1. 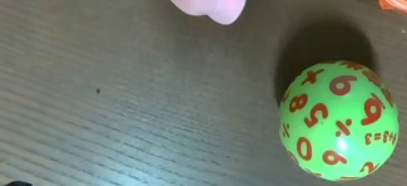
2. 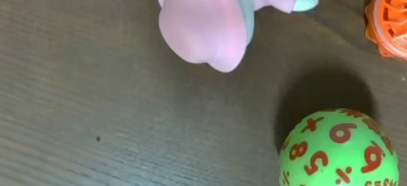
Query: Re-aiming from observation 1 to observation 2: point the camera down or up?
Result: up
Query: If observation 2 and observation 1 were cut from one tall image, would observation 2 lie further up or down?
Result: up
